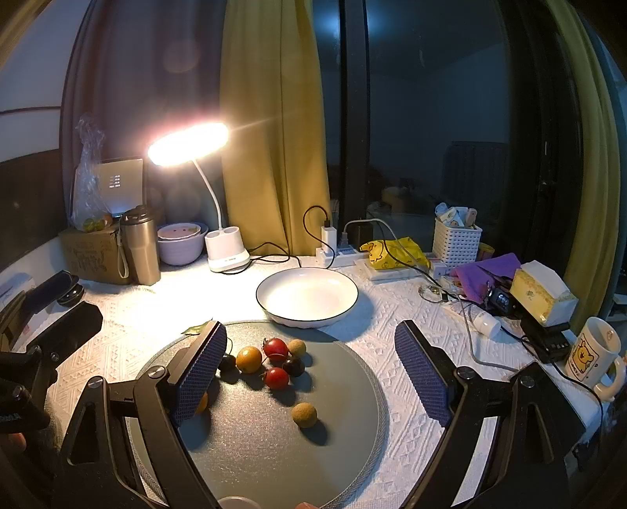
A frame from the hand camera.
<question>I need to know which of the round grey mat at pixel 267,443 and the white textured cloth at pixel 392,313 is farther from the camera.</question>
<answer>Probably the white textured cloth.</answer>
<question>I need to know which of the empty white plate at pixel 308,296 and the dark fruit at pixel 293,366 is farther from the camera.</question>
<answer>Probably the empty white plate.</answer>
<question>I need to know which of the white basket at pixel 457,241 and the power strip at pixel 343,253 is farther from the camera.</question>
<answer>Probably the power strip.</answer>
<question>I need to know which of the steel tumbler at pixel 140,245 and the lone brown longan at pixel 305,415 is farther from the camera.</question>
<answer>Probably the steel tumbler.</answer>
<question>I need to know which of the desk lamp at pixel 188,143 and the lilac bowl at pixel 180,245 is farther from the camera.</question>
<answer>Probably the lilac bowl.</answer>
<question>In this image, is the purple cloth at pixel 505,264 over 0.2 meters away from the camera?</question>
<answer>yes</answer>
